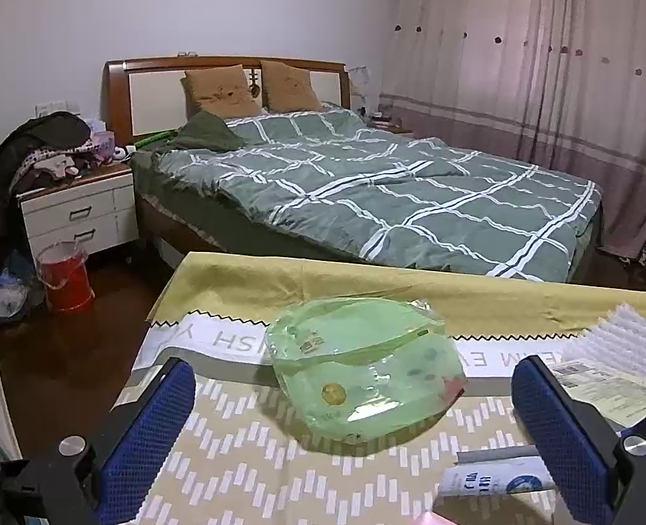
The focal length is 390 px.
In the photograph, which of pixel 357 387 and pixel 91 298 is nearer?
pixel 357 387

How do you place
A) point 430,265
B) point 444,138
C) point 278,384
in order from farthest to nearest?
point 444,138 > point 430,265 > point 278,384

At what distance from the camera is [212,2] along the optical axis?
1967mm

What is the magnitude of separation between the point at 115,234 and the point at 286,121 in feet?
3.761

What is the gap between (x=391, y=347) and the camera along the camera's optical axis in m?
0.271

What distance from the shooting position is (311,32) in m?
2.581

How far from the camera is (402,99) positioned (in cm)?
327.5

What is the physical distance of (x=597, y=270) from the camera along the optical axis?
218.6 cm

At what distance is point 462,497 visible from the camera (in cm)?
19.1

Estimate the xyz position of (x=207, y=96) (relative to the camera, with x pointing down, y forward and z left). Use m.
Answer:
(-0.925, 1.995, 0.662)

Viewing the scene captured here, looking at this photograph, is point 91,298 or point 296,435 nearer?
point 296,435

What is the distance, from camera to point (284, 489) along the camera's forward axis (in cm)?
19.6

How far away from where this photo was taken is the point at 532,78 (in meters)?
2.481

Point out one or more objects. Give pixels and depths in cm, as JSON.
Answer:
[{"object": "white tube", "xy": [499, 480], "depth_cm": 17.2}, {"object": "green plastic bag", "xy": [362, 375], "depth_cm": 25.4}, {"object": "bed", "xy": [372, 181], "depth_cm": 135.0}, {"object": "red bucket", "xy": [63, 276], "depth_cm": 136.8}, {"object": "nightstand", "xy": [79, 212], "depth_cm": 152.0}]

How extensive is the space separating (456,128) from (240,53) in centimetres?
185.0

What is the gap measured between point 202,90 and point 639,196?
3007 mm

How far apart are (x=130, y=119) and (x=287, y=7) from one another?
1.376 meters

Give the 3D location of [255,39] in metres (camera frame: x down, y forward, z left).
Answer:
(-1.488, 2.293, 0.473)
